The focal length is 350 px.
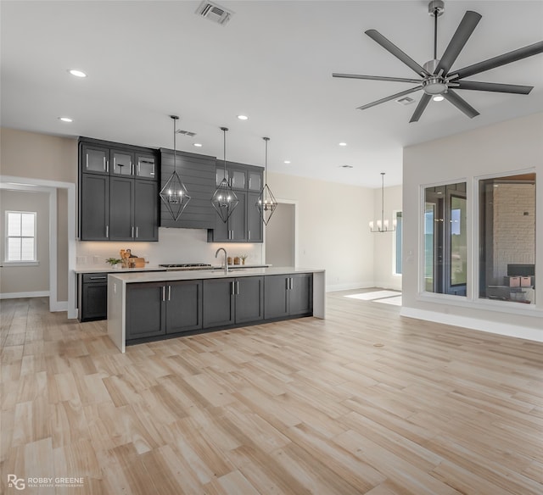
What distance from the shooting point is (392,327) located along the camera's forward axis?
5.35 metres

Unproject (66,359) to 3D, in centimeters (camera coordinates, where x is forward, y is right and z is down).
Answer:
(376, -222, 122)

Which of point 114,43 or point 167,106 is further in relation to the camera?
point 167,106

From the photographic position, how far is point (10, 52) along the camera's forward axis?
3.27m

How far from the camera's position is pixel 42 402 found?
8.95 ft

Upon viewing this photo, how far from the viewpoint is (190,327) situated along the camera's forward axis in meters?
4.72

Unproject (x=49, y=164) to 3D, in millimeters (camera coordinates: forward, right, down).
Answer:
(5832, -3732, -1406)

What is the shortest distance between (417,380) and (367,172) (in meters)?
6.10

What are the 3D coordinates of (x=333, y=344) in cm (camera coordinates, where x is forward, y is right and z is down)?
(438, 78, 123)

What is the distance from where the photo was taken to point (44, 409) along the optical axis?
260 centimetres

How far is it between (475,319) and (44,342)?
6069 mm

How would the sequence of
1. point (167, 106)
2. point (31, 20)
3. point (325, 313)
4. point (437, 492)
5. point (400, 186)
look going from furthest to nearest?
1. point (400, 186)
2. point (325, 313)
3. point (167, 106)
4. point (31, 20)
5. point (437, 492)

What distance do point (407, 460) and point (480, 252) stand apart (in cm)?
428

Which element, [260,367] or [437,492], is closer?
[437,492]

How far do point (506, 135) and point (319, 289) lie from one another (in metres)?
3.59

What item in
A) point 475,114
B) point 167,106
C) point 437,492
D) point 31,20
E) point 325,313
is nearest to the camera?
point 437,492

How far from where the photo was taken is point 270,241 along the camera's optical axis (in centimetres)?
982

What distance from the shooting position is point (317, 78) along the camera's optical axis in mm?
3715

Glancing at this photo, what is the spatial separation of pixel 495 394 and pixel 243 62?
379 cm

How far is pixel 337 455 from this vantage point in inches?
81.2

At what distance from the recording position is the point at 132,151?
6.29 m

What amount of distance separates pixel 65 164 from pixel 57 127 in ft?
2.48

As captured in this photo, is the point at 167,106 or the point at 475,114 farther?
the point at 167,106
